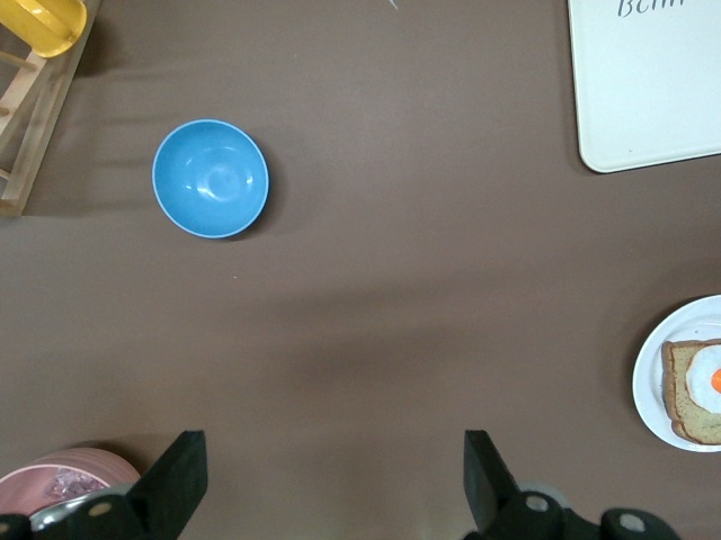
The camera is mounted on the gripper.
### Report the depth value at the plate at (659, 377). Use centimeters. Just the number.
58.8

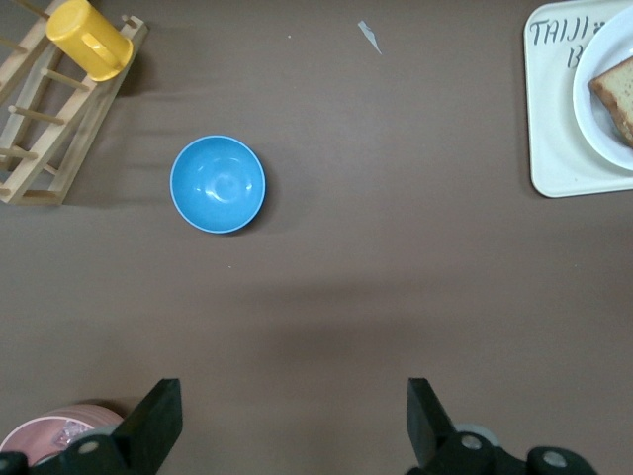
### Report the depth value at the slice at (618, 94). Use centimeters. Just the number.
49.7

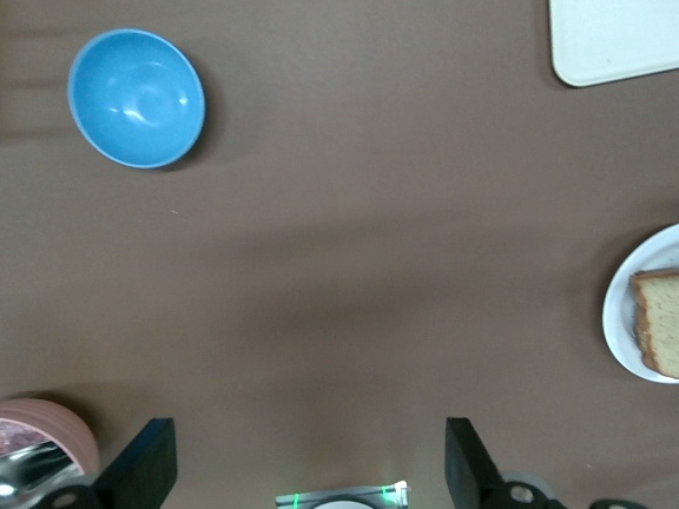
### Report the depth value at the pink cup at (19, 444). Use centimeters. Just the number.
59.6

